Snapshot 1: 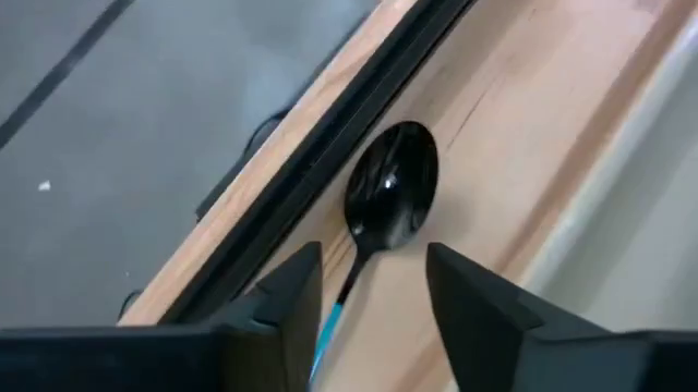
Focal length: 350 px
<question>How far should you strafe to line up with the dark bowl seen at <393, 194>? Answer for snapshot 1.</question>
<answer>For the dark bowl seen at <393, 194>: 0.3 in to the right.</answer>
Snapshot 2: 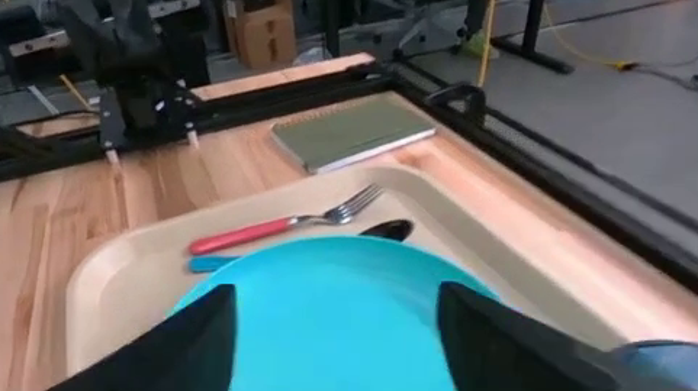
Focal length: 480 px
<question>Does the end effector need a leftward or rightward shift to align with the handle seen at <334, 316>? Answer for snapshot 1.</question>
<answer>Pretty sure it's left.</answer>
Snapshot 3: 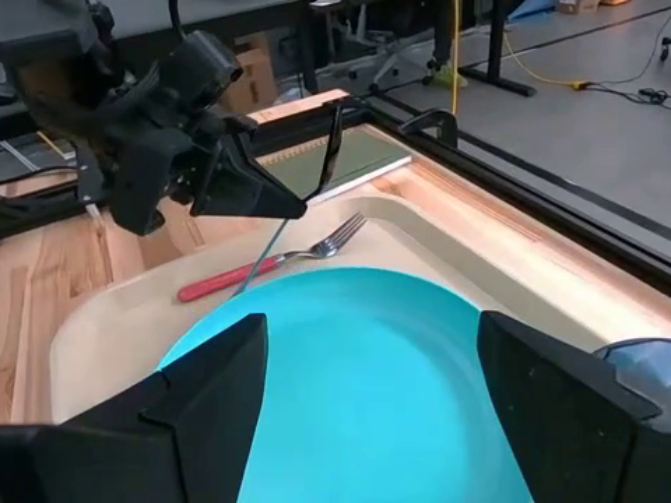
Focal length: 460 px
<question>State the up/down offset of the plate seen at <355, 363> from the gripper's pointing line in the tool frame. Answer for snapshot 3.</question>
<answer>Target offset 5.7 in down.</answer>
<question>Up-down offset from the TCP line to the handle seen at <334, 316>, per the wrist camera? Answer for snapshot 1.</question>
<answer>Around 2.2 in down, I think.</answer>
